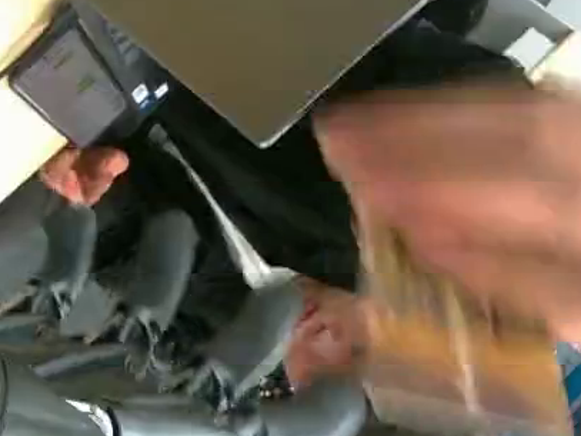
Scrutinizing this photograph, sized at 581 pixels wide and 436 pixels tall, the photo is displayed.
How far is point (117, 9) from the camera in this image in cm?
41.6

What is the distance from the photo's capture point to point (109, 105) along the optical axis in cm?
62.6

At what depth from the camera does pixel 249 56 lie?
0.377 metres

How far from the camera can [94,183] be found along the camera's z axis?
0.666 metres

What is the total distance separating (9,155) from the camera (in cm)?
58.2

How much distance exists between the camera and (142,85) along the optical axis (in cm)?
64.8

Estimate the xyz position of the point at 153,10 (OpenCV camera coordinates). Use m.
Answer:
(-0.092, -0.139, 0.408)

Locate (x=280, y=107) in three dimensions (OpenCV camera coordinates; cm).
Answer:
(-0.7, -6.2, 35.6)

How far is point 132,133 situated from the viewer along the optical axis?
71.2cm

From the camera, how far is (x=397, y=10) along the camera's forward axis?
1.216ft

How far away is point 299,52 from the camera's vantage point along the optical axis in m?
0.372

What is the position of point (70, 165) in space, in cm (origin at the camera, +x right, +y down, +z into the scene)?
(-24.2, -5.8, 65.5)
